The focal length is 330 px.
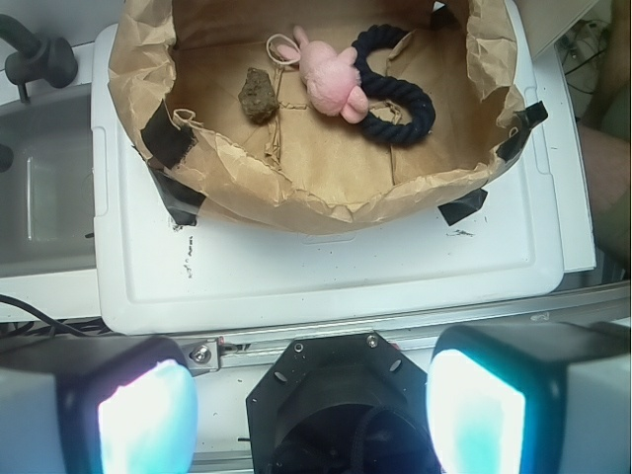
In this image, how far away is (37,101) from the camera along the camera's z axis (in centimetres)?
30.9

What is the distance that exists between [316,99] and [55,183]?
31.1cm

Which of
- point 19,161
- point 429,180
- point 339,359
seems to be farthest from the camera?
point 19,161

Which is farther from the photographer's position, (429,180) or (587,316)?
(587,316)

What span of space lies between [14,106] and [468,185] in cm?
43.2

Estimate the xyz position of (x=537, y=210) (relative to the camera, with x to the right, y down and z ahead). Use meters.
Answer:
(0.209, -0.027, 0.275)

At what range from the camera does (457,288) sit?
27.4 centimetres

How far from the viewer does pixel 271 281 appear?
278 millimetres

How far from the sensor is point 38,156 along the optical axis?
0.35m

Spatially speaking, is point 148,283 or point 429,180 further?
point 148,283

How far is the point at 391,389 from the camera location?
0.743 feet

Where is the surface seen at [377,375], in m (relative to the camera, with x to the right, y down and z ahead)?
(0.059, 0.101, 0.244)

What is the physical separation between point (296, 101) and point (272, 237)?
123 mm

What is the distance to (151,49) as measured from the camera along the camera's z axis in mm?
187

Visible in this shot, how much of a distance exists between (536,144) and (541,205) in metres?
0.06

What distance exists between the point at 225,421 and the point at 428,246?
241 millimetres

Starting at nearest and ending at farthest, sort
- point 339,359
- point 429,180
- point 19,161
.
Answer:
1. point 429,180
2. point 339,359
3. point 19,161

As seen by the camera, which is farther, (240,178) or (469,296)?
(469,296)

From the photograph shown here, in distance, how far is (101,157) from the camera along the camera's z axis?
0.28m

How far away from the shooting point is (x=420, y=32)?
0.907 feet

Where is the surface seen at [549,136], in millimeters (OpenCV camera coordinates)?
(227, -96, 280)

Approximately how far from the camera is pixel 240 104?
0.28 metres

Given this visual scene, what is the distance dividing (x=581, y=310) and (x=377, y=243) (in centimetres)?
19.5
